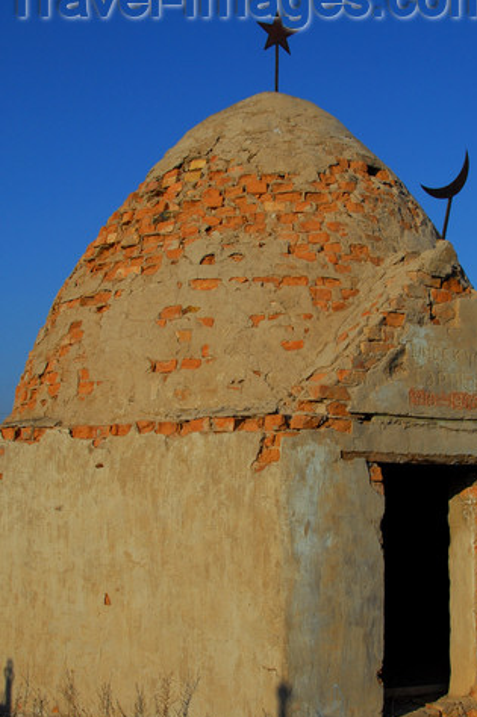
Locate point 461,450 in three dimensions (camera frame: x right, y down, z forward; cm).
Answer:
(150, 62, 584)

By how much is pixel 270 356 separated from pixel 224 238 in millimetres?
1071

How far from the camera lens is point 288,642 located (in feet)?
16.6

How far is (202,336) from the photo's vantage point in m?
6.00

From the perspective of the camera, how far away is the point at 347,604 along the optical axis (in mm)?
5273

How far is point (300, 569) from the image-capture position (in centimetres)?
517

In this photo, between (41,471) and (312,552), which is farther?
(41,471)

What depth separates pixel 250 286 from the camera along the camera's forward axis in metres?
6.10

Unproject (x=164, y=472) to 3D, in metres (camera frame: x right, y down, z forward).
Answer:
(-0.48, 0.74, 5.69)

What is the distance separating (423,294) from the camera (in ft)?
19.6

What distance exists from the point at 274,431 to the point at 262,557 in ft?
2.48

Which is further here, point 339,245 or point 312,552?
point 339,245

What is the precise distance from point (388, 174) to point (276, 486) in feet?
10.4

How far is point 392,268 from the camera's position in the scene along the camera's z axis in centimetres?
624

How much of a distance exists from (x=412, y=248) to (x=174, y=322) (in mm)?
2008

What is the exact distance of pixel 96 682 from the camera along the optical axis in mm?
5876

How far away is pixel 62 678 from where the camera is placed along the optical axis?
6.09 metres

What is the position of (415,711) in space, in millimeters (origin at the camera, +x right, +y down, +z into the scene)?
(1185, 2366, 5783)

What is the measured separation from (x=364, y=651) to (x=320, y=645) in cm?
33

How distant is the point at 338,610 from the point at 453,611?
1.38m
